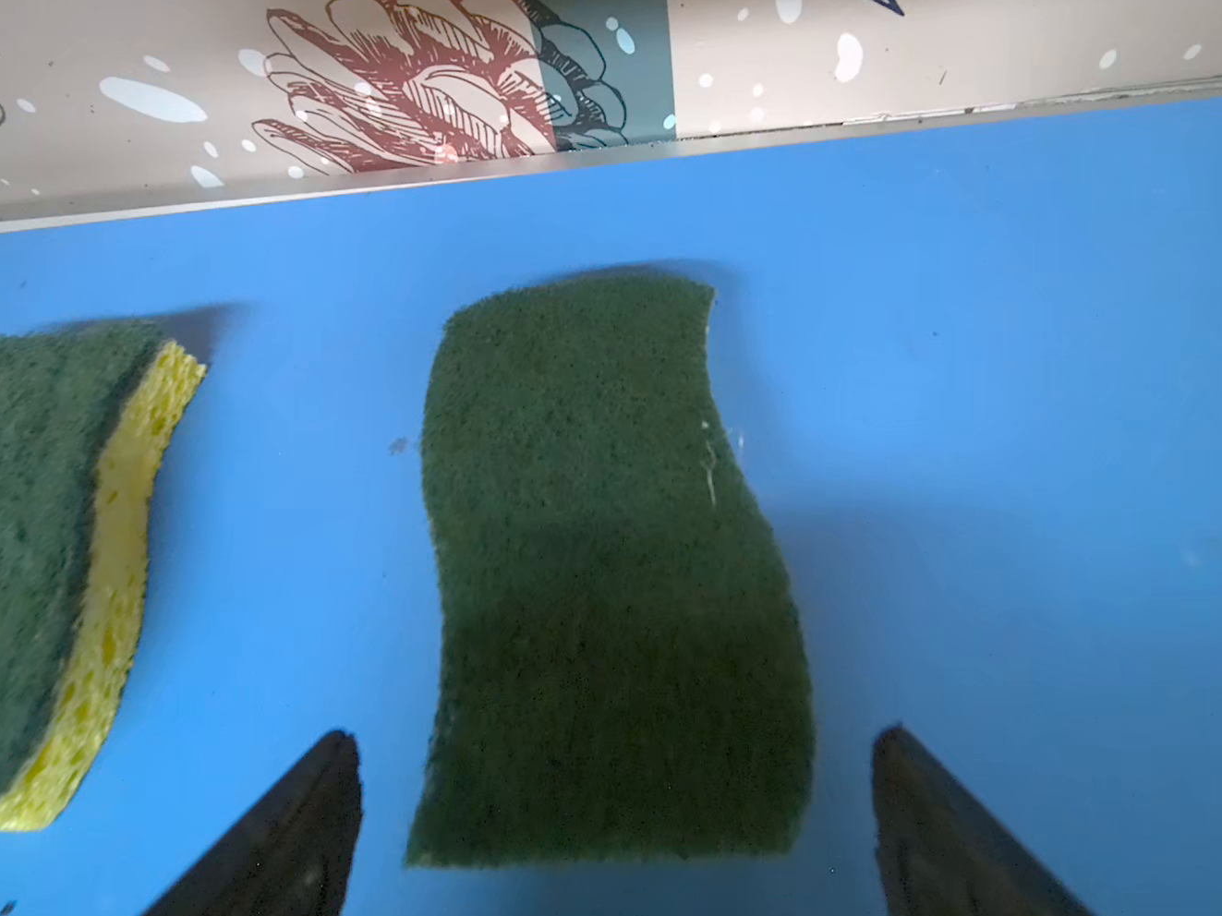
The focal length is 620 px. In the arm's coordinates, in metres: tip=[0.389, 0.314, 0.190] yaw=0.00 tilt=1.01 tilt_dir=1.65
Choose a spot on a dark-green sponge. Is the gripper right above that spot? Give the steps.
Dark-green sponge: pixel (622, 726)
Where the gripper would land: (620, 756)
Offset right in the image ≈ 0.000 m
Offset up in the image ≈ 0.005 m
Image right, in the arm's axes = (cos(yaw), sin(yaw)) = (cos(0.00), sin(0.00)) = (1.000, 0.000)
Image up, in the arm's axes = (-sin(yaw), cos(yaw)) = (0.000, 1.000)
Move = offset right · image right + offset up · image up = 0.000 · (1.000, 0.000) + 0.005 · (0.000, 1.000) = (0.000, 0.005) m
Target = tip + move = (0.389, 0.314) + (0.000, 0.005) = (0.389, 0.319) m
Length of the move = √(0.000² + 0.005²) = 0.005 m
Lined up (within 0.02 m)? 0.005 < 0.02, so yes
